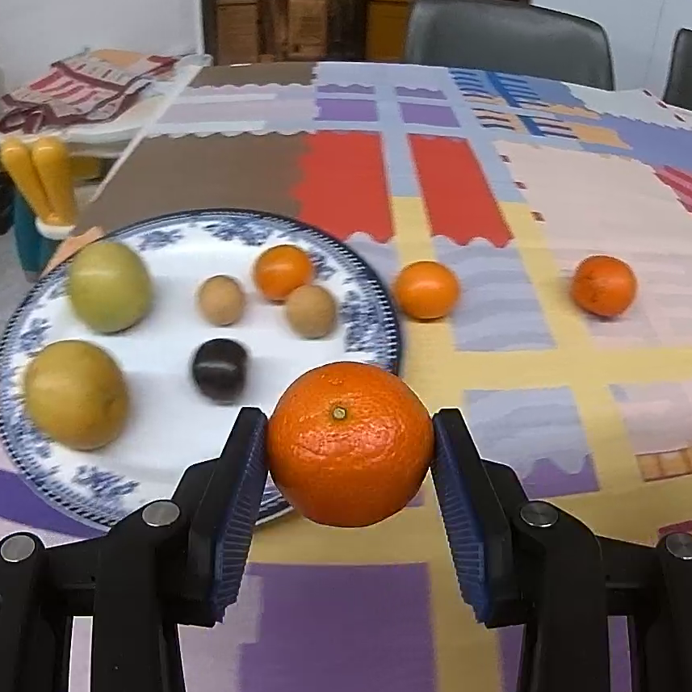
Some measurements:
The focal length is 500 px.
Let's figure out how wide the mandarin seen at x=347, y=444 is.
Close to 3.7 cm.
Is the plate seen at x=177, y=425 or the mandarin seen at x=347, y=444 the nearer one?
It looks like the mandarin is nearer.
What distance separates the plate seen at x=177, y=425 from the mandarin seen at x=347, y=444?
That's roughly 14.1 cm.
